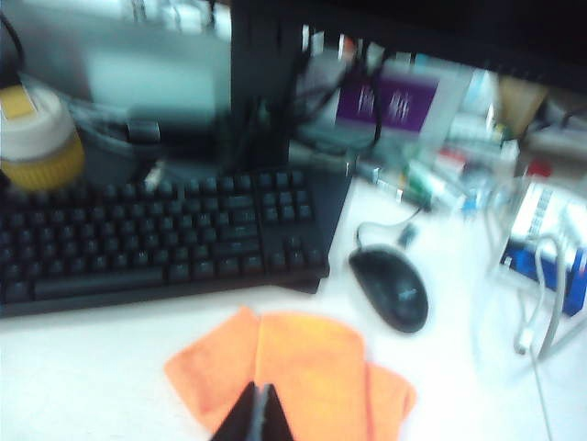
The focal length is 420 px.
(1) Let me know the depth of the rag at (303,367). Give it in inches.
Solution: Around 15.0in.
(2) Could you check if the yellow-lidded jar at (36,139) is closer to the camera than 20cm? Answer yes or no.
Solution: no
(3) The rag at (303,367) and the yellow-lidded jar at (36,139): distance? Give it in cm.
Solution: 34.0cm
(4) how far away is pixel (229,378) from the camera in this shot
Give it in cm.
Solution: That's 37.7cm.
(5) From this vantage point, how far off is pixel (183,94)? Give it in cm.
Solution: Roughly 56.6cm from the viewpoint.
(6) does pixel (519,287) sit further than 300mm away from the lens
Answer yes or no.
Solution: yes
